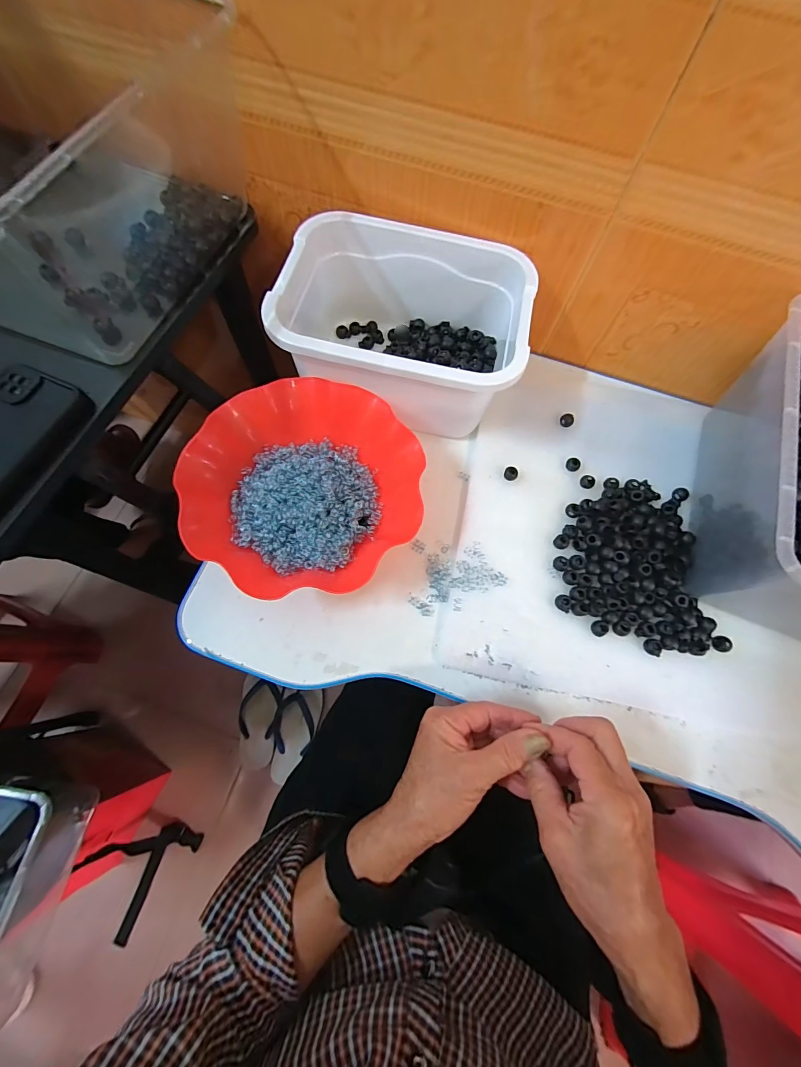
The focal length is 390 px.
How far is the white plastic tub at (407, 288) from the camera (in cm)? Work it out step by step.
Edges: (262, 299), (530, 354)
True size ≈ 29.9 cm
Apparent size = sqrt((530 - 262)^2 + (354 - 299)^2) = 274 px
Distance = focal length * true size / apparent size = 390 * 29.9 / 274 = 42.6 cm
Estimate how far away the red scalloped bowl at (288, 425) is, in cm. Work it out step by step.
Edges: (172, 480), (421, 480)
True size ≈ 25.1 cm
Apparent size = 421 - 172 = 249 px
Distance = focal length * true size / apparent size = 390 * 25.1 / 249 = 39.3 cm
